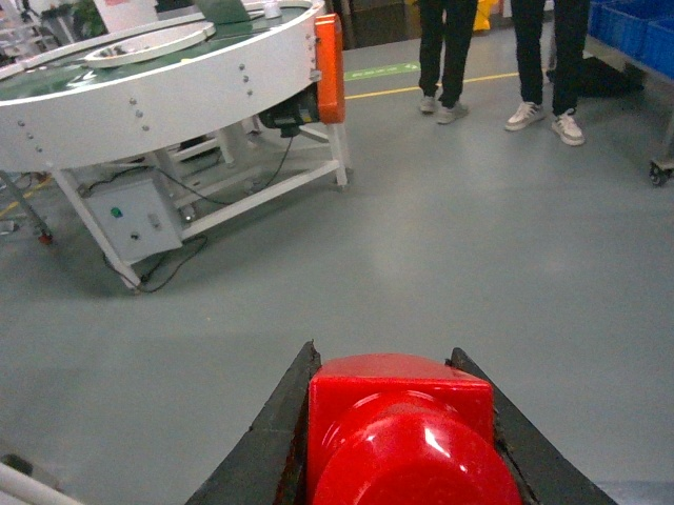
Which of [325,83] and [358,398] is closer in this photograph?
[358,398]

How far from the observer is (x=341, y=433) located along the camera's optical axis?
0.069 m

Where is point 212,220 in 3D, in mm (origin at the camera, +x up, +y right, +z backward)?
(206, -585, -1919)

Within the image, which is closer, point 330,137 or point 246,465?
point 246,465

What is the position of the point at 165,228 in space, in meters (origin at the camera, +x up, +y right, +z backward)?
(0.151, -0.710, -1.713)

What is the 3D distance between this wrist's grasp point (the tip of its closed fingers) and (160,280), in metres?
2.002

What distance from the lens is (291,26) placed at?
159.6cm

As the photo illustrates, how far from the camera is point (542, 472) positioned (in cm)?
6.4

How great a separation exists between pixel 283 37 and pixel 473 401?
1.755 meters

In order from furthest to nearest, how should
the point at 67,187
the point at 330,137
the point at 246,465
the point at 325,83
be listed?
1. the point at 330,137
2. the point at 325,83
3. the point at 67,187
4. the point at 246,465

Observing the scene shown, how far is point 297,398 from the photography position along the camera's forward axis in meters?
0.075

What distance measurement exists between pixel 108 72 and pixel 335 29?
0.943m

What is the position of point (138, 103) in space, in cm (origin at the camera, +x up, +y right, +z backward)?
(53.5, -66.5, -138.2)

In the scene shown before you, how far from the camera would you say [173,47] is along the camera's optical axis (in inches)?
70.59

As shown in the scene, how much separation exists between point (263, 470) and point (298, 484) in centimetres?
1.3

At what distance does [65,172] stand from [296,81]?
913 mm

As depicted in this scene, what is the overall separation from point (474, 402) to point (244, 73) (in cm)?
163.1

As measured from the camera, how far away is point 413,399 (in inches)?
2.74

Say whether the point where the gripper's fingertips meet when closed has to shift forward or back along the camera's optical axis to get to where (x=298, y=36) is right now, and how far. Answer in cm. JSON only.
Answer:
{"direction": "forward", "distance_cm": 153.5}

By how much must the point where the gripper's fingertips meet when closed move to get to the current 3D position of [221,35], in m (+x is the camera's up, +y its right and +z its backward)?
(1.082, -0.555, -1.820)

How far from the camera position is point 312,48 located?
5.646 feet

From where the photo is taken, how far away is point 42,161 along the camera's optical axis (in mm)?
1460

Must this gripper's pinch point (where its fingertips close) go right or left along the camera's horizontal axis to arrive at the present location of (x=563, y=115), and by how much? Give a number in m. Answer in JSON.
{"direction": "right", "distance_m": 1.157}

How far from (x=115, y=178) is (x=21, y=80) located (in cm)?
78.1

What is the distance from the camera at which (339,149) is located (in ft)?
6.907

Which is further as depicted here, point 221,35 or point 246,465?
point 221,35

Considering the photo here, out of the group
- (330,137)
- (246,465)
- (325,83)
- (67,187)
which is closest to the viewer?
(246,465)
